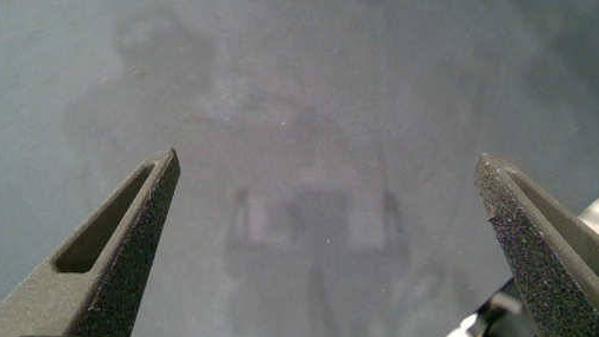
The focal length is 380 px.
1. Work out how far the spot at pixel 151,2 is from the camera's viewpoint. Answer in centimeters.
28.3 centimeters
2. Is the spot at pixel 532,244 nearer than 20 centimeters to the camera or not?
Yes
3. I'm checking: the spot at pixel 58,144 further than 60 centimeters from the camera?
No
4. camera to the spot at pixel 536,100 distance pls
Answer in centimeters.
29.1 centimeters
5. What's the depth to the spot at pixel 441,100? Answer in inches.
11.3 inches
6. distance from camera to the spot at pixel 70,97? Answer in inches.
10.9 inches
